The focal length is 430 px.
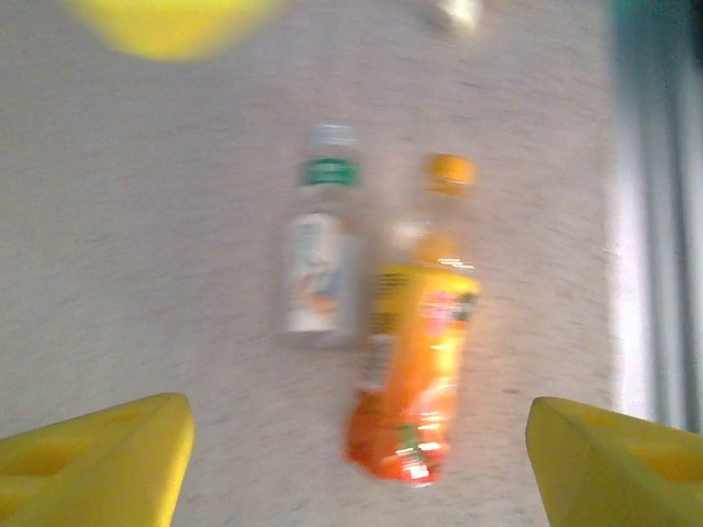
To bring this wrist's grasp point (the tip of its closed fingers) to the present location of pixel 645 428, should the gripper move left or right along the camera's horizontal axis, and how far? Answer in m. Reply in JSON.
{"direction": "right", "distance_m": 0.050}

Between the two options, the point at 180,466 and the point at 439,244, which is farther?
the point at 439,244

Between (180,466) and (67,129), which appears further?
(67,129)

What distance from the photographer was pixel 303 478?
12.24 inches

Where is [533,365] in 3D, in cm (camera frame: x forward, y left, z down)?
(28.0, -12.0, 6.7)

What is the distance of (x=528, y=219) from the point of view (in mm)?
297

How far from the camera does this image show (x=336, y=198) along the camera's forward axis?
29.6cm

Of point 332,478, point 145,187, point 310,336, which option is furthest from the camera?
point 145,187

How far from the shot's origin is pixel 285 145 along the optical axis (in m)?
0.367

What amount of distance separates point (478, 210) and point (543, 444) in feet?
0.788

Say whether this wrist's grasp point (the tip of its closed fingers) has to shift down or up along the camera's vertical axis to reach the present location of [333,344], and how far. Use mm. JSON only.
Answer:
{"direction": "down", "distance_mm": 27}

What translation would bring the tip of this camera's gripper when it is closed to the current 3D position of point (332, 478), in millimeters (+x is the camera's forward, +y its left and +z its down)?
(212, 15, 120)

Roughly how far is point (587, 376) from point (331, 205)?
198mm

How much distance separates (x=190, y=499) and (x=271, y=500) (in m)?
0.071

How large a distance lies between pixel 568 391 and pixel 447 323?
97mm

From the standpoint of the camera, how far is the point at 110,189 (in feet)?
1.368

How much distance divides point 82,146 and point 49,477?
1.543 feet

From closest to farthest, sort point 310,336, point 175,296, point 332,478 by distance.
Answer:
point 310,336 < point 332,478 < point 175,296

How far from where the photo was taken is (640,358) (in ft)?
0.862

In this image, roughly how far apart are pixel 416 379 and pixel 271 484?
6.19 inches

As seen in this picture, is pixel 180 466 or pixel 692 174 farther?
pixel 692 174

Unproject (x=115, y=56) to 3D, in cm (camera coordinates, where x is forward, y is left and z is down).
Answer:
(44.8, 25.0, -21.9)

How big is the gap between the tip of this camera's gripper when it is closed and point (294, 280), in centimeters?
18.9

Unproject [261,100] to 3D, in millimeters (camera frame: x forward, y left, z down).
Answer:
(383, 80, -146)

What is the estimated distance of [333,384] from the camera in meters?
0.317

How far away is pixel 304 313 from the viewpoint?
27.0 centimetres

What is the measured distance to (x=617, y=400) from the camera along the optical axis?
26.2 cm
